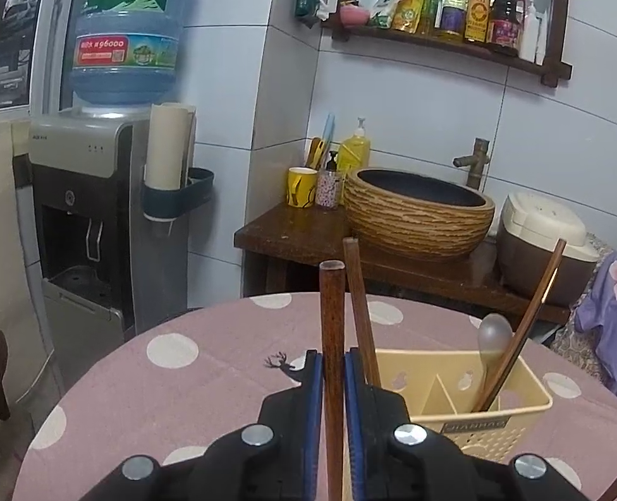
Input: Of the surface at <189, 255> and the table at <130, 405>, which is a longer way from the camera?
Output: the surface at <189, 255>
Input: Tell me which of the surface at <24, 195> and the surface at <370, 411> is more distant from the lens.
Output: the surface at <24, 195>
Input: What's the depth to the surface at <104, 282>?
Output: 0.815m
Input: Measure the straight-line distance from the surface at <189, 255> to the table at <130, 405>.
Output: 0.705m
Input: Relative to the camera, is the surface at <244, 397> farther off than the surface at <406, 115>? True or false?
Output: false
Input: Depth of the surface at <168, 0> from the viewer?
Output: 0.668m
